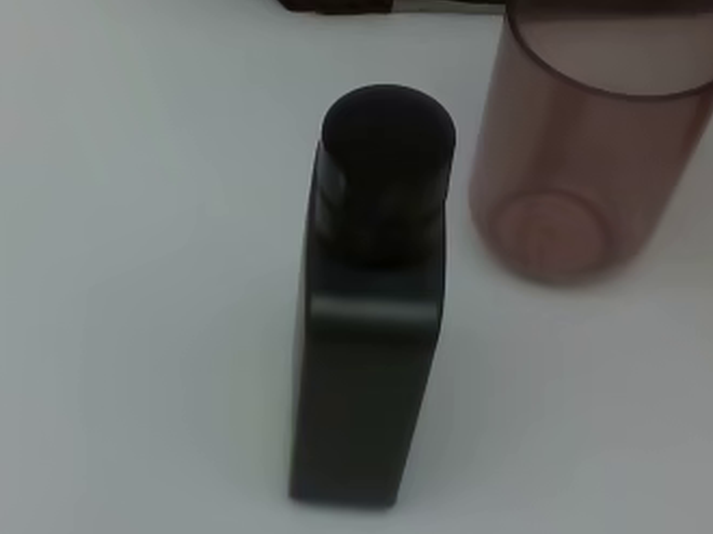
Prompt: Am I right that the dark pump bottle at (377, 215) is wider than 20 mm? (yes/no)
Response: Yes

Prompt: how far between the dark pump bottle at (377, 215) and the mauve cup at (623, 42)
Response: I'd say 144 mm.

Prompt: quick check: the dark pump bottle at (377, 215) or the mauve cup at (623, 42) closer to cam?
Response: It looks like the dark pump bottle is nearer.

